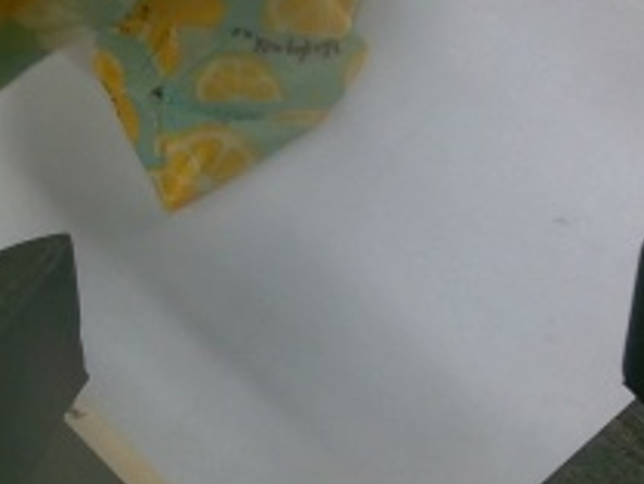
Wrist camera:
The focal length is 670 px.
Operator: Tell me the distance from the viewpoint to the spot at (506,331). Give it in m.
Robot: 0.295 metres
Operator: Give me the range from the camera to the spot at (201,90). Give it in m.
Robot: 0.245 metres
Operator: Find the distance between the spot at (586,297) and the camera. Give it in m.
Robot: 0.292 metres
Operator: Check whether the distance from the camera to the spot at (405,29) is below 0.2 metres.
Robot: no
